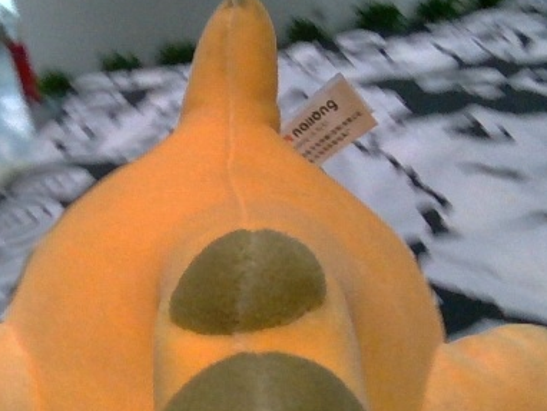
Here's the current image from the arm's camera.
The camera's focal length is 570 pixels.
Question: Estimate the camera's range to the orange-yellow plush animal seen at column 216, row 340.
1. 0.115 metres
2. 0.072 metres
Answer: 2.

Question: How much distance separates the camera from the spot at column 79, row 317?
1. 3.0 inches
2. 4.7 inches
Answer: 2.

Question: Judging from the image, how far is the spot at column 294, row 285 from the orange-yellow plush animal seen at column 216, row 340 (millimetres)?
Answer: 12 millimetres

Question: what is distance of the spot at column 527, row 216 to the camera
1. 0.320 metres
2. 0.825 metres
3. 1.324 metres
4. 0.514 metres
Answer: 4.

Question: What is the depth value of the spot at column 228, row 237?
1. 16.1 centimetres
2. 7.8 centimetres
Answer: 2.

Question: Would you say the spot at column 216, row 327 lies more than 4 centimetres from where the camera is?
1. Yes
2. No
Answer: 1.

